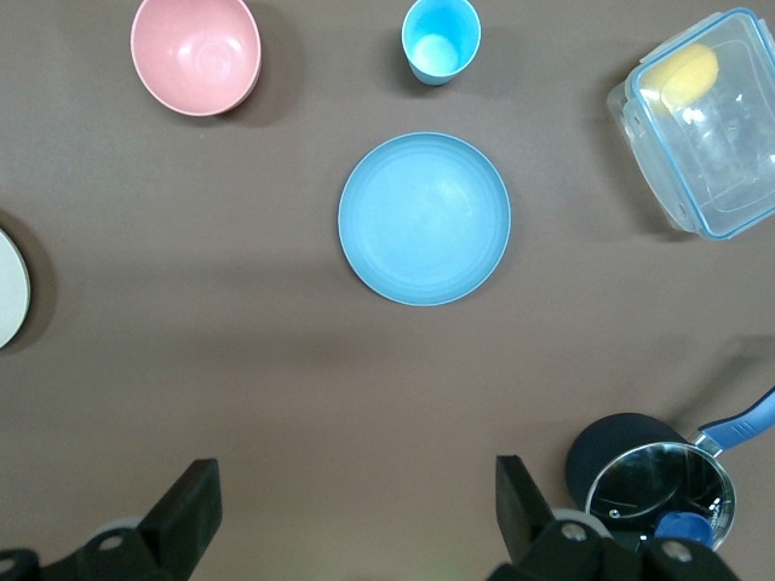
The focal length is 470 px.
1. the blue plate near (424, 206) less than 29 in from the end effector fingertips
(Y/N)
Y
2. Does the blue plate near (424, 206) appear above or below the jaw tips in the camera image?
above
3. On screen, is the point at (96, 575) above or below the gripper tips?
below
